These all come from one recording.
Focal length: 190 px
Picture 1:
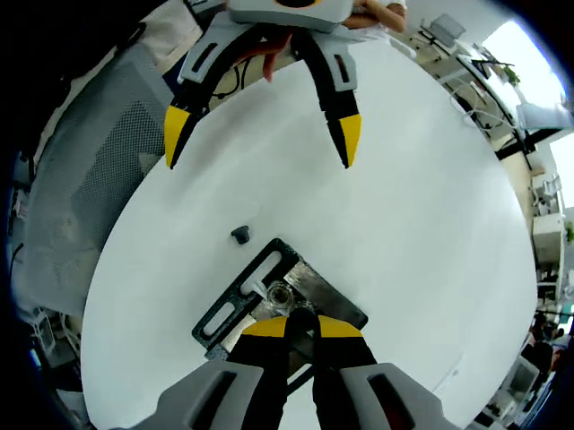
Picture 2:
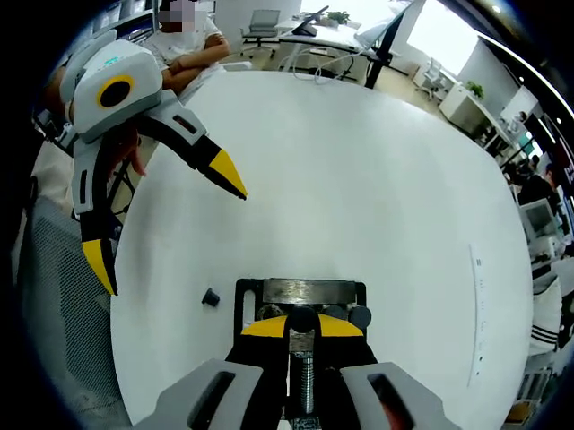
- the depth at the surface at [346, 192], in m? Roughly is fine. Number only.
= 0.25
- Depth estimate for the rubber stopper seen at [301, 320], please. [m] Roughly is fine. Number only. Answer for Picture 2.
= 0.11
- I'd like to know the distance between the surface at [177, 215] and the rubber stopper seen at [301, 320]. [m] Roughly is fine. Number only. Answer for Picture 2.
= 0.19
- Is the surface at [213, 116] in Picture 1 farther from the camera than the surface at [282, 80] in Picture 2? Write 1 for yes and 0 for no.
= 0
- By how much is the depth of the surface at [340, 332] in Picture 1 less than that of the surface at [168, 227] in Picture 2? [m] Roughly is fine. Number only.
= 0.11
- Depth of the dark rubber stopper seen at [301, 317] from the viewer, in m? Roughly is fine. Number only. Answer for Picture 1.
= 0.12
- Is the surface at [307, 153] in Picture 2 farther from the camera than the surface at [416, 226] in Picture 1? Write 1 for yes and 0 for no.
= 1
